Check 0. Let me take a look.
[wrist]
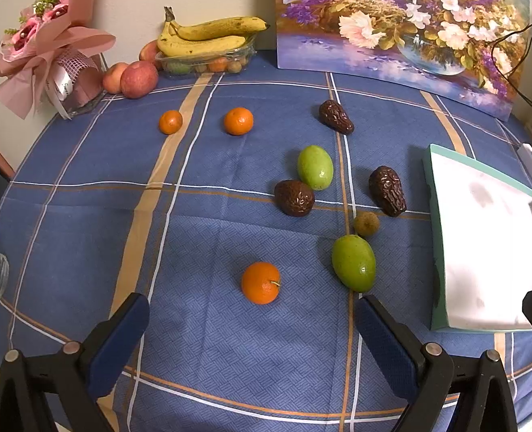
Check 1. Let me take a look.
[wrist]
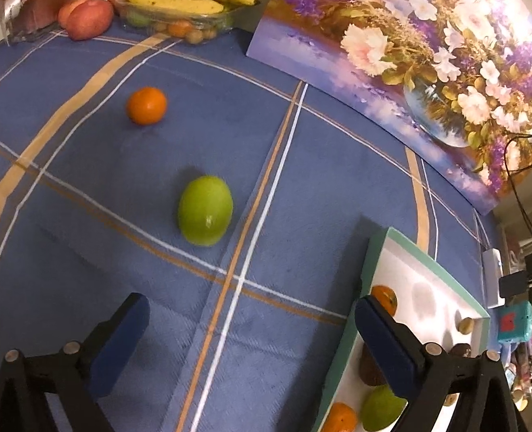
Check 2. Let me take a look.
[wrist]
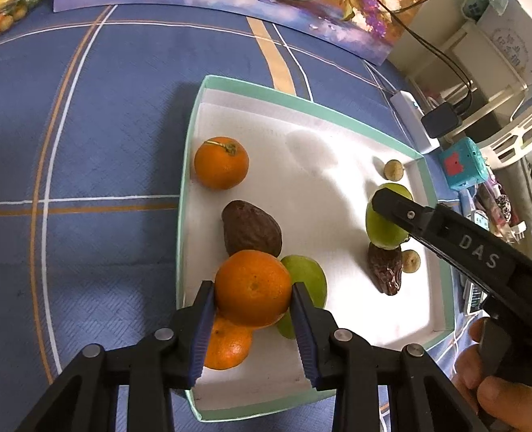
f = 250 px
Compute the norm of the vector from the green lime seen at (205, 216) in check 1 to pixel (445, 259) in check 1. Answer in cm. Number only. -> 32
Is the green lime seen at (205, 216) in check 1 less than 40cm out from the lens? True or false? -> true
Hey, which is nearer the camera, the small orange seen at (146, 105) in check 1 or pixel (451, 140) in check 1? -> small orange seen at (146, 105) in check 1
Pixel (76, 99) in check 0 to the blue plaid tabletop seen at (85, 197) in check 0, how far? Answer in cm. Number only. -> 27
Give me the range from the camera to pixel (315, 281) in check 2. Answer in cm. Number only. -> 14
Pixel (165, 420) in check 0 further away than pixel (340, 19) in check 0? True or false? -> false
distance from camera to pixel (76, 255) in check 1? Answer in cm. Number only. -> 14
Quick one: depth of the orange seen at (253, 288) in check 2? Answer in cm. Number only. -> 10
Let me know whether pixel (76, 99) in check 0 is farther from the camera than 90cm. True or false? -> false
